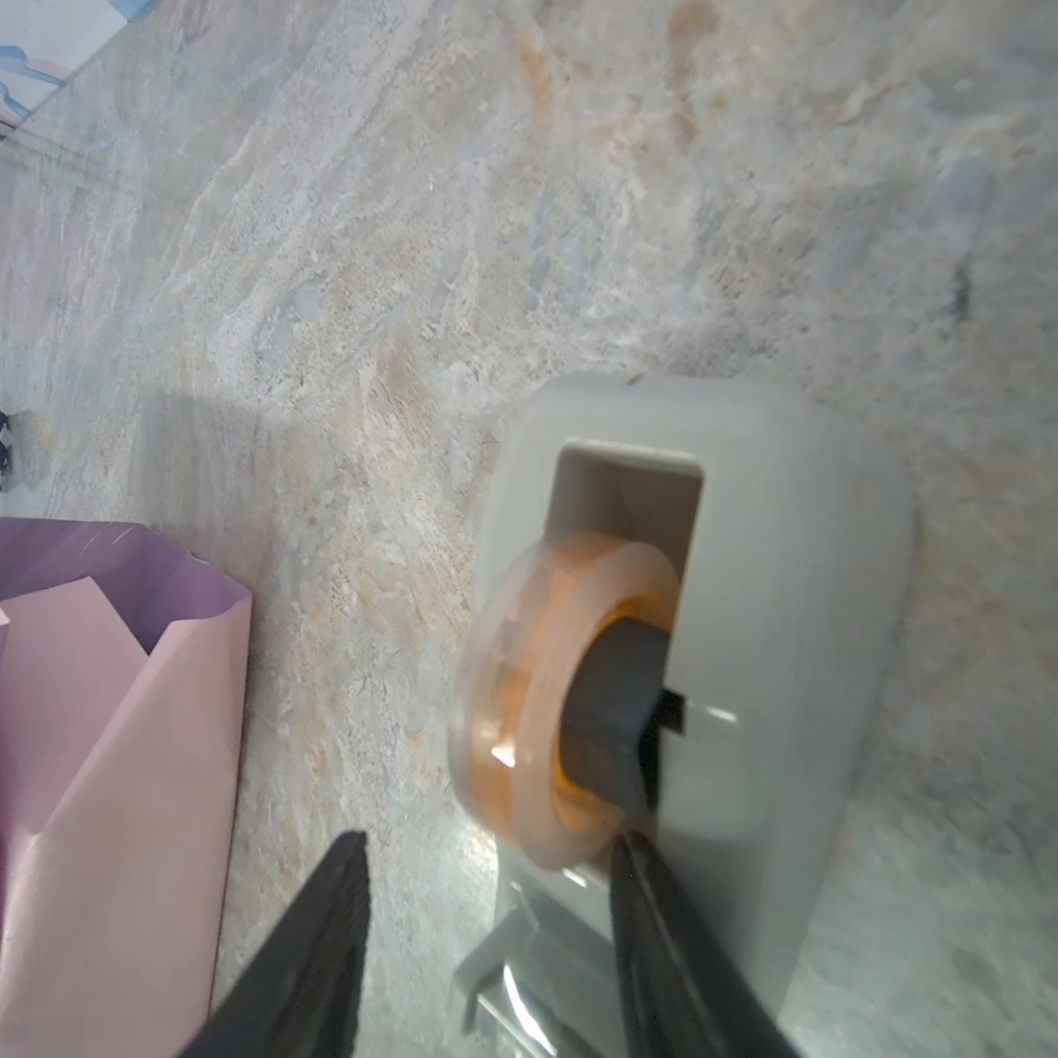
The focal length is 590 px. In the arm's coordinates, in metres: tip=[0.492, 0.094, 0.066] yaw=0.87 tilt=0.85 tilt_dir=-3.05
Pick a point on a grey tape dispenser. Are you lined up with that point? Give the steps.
Grey tape dispenser: at (788, 567)
Going straight down, the gripper lands at: (628, 783)
Offset right in the image ≈ 0.046 m
Offset up in the image ≈ 0.043 m
Image right, in the arm's axes = (cos(yaw), sin(yaw)) = (cos(0.87), sin(0.87)) = (0.645, 0.764)
Image up, in the arm's axes = (-sin(yaw), cos(yaw)) = (-0.764, 0.645)
Move = offset right * image right + offset up * image up = 0.046 * (0.645, 0.764) + 0.043 * (-0.764, 0.645) = (-0.003, 0.063) m
Goal = tip + move = (0.492, 0.094) + (-0.003, 0.063) = (0.489, 0.157) m
Length of the move = sqrt((-0.003)^2 + 0.063^2) = 0.063 m
Lined up (within 0.02 m)? 0.063 >= 0.02, so no
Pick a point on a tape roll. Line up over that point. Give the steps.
Tape roll: at (515, 686)
Going straight down, the gripper lands at: (628, 783)
Offset right in the image ≈ 0.015 m (measured parallel to the ground, though from here the point appears left of the landing spot)
Offset up in the image ≈ 0.029 m
Image right, in the arm's axes = (cos(yaw), sin(yaw)) = (cos(0.87), sin(0.87)) = (0.645, 0.764)
Image up, in the arm's axes = (-sin(yaw), cos(yaw)) = (-0.764, 0.645)
Move = offset right * image right + offset up * image up = 0.015 * (0.645, 0.764) + 0.029 * (-0.764, 0.645) = (-0.012, 0.030) m
Goal = tip + move = (0.492, 0.094) + (-0.012, 0.030) = (0.480, 0.124) m
Length of the move = sqrt((-0.012)^2 + 0.030^2) = 0.032 m
Lined up already (within 0.02 m)? 0.032 >= 0.02, so no
